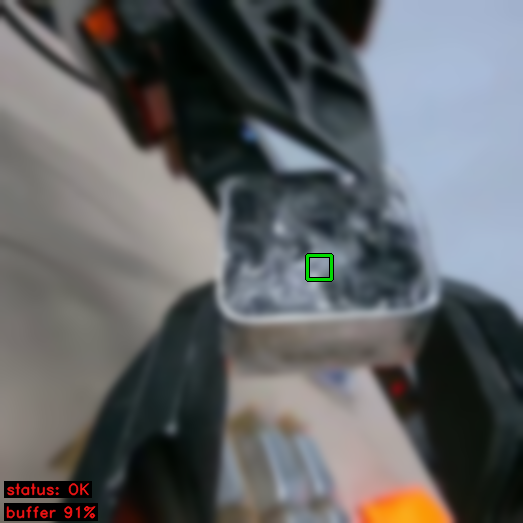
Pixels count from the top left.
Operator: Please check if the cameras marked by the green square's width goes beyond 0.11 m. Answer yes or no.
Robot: no
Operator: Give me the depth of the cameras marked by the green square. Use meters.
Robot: 0.09 m
